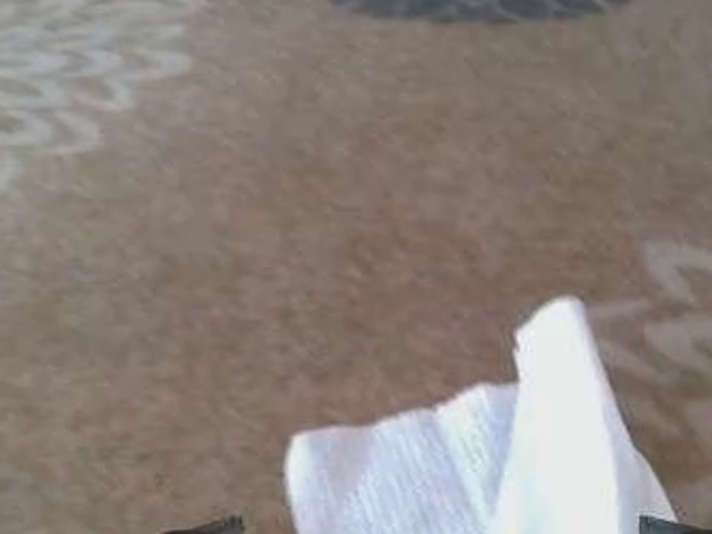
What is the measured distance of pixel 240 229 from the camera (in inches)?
16.77

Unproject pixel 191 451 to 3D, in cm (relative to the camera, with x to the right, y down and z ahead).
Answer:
(-6.3, 7.1, 31.9)

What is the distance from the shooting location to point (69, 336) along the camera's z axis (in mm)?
378

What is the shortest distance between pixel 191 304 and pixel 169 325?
0.59 inches

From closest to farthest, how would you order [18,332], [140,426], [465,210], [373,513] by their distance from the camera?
[373,513], [140,426], [18,332], [465,210]

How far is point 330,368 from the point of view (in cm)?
34.6

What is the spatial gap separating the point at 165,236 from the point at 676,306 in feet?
0.810

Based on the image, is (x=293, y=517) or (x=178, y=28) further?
(x=178, y=28)

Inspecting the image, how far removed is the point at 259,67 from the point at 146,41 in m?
0.100

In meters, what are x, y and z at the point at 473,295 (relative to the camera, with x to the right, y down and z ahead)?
(0.052, 0.013, 0.371)

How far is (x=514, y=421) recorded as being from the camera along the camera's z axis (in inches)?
11.97

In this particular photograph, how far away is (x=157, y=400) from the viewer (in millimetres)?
343

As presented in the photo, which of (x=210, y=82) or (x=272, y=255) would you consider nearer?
(x=272, y=255)

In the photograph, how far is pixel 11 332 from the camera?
38.4 cm

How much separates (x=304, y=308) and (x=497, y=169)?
138 millimetres

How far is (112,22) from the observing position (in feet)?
2.096

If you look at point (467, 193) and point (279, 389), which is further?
point (467, 193)

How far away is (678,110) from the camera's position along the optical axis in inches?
18.53

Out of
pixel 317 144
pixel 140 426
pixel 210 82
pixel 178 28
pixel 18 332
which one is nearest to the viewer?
pixel 140 426

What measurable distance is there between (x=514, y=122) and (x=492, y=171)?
0.051m

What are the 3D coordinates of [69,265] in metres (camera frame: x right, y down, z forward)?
(-0.140, 0.000, 0.418)

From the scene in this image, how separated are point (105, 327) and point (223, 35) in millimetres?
291

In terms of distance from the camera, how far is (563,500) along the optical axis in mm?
264
